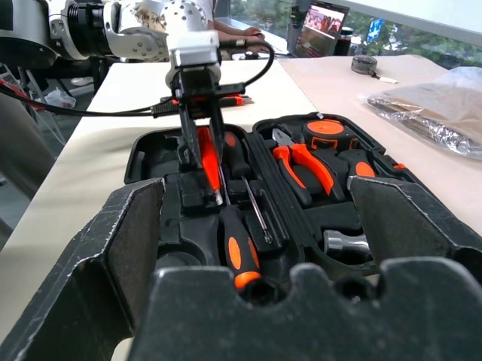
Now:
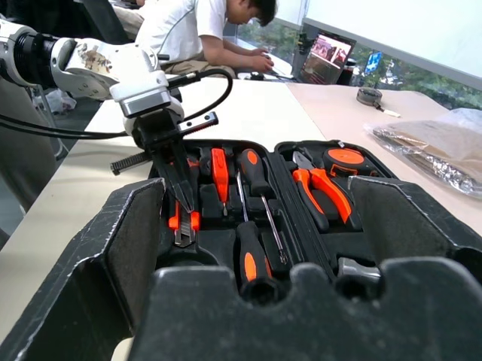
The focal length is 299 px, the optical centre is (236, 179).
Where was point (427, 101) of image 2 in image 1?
[427, 64]
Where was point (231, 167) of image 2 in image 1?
hidden
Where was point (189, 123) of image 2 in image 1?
moved
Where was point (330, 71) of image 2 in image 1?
[325, 42]
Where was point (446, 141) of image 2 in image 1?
[442, 102]
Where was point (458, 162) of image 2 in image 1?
[454, 124]
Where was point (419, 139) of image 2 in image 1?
[413, 103]
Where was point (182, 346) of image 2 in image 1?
on the gripper
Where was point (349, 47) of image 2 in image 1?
[342, 15]
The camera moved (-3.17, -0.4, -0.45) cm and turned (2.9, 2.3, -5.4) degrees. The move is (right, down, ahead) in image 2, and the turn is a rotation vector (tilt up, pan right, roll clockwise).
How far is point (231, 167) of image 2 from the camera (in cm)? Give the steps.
Match in image 1: hidden, so can't triangulate
Depth ≈ 37.2 cm
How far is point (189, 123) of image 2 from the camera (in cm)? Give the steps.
Match in image 1: it moved, so can't triangulate
Depth ≈ 32.0 cm
